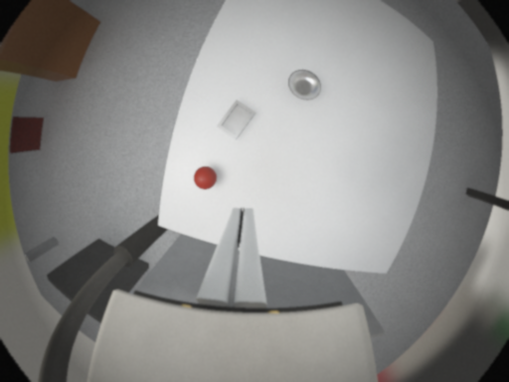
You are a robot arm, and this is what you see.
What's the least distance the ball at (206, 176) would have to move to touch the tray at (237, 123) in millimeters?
~88 mm.
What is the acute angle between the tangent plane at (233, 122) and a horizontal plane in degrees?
~1 deg.
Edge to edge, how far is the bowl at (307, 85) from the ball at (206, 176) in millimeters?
~268 mm.
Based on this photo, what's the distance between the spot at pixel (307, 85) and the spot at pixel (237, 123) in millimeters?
~212 mm.
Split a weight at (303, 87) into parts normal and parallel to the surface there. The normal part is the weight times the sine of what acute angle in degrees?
~90 deg.
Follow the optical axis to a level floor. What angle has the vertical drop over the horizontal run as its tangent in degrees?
~78 deg.
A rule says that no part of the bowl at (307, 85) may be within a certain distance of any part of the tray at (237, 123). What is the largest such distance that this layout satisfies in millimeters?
~102 mm.
